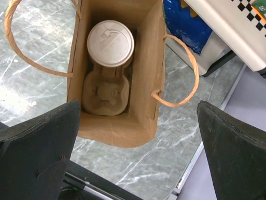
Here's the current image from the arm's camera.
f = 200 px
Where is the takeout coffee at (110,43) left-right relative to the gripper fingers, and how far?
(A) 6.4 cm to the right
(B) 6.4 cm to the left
(B)
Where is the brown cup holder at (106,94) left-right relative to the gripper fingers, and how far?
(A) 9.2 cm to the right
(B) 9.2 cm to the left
(B)
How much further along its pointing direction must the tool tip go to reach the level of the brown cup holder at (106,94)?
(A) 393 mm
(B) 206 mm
(B)
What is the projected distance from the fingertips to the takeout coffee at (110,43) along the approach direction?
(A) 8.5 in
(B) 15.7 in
(A)
